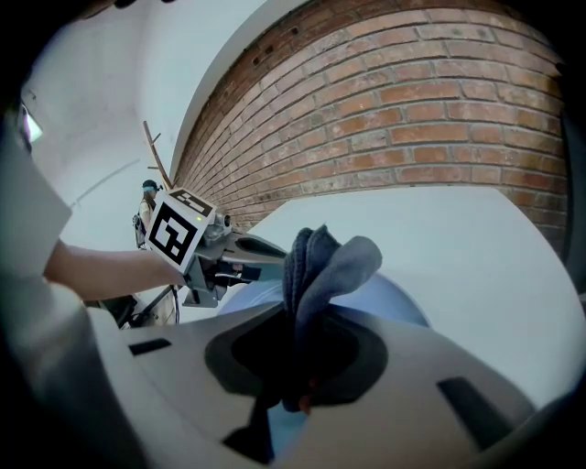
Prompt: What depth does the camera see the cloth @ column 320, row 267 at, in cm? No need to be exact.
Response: Around 10 centimeters.

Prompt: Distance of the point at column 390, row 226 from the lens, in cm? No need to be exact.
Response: It's 26 centimeters away.

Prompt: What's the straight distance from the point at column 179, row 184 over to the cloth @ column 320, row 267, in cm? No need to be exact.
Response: They're about 244 centimeters apart.

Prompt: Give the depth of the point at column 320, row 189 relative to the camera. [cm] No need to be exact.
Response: I'd say 55 centimeters.

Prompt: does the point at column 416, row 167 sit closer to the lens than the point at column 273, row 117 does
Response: yes

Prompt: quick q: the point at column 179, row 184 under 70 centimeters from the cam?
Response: no

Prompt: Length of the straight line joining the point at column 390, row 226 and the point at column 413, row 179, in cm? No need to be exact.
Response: ~24 centimeters

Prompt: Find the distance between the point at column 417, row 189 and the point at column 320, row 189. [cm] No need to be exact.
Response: Somewhere around 35 centimeters.

